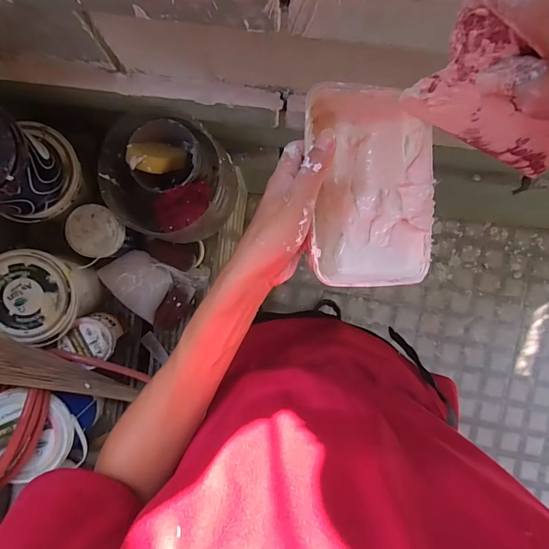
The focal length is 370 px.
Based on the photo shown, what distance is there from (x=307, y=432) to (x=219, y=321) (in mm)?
121

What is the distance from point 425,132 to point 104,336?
705 mm

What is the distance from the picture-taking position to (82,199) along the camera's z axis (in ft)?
2.453

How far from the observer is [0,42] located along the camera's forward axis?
23.30 inches

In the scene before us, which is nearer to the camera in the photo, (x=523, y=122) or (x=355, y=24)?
(x=523, y=122)

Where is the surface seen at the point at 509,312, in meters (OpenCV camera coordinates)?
(0.925, 0.150, 1.455)

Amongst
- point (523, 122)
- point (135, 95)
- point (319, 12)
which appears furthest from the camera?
point (135, 95)

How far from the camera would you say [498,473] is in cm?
29.1

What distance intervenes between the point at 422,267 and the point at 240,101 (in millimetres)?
470

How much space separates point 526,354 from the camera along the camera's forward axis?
4.789 ft

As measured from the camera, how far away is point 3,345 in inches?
24.94

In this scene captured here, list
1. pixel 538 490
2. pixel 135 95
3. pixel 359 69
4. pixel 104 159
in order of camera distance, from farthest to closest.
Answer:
pixel 538 490 → pixel 104 159 → pixel 135 95 → pixel 359 69

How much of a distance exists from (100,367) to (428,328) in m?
1.174

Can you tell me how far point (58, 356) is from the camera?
0.723 meters

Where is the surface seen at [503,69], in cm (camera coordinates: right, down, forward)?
(14.6, -13.1, 23.5)

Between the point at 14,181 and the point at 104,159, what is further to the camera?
the point at 104,159

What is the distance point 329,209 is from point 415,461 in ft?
0.720

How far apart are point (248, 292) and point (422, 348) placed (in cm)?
132.7

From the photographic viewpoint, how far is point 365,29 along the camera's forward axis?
416mm

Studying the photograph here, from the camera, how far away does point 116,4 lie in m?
0.421

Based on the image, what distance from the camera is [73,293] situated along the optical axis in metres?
0.719

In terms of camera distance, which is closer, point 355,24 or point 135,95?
point 355,24

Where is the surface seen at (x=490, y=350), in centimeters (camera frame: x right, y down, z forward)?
(85.6, 30.1, 146.4)
